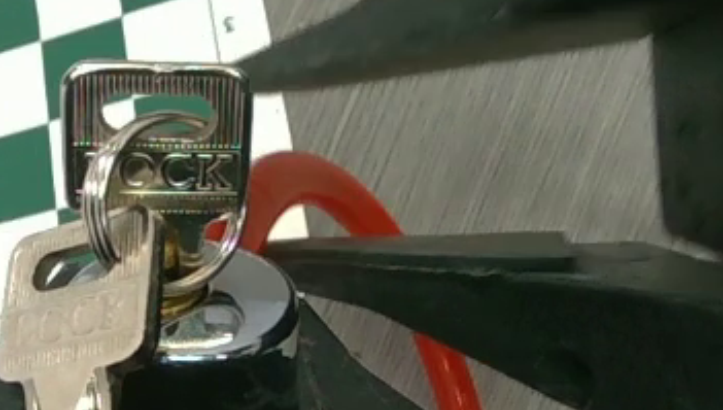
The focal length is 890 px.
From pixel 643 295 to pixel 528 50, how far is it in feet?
0.17

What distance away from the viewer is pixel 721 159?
0.14 metres

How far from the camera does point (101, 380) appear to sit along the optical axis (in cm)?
8.0

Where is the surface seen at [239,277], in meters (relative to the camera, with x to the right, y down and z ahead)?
(-0.014, 0.008, 0.098)

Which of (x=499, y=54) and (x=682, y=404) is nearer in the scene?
(x=682, y=404)

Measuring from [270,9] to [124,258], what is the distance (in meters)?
0.27

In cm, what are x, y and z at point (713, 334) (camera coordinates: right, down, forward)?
(3.6, 1.3, 9.9)

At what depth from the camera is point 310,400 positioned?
100mm

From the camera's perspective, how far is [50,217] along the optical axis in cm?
33.5

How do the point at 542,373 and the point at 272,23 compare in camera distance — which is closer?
the point at 542,373

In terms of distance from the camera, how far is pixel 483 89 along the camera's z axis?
32.2cm

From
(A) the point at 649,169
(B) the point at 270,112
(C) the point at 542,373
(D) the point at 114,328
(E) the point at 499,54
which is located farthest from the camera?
(B) the point at 270,112

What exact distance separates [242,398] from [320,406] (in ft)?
0.04

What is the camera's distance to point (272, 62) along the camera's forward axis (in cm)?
15.9

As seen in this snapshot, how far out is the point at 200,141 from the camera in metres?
0.09

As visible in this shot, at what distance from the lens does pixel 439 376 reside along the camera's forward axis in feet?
0.95

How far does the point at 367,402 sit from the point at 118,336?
29mm

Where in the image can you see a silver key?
(157, 147)
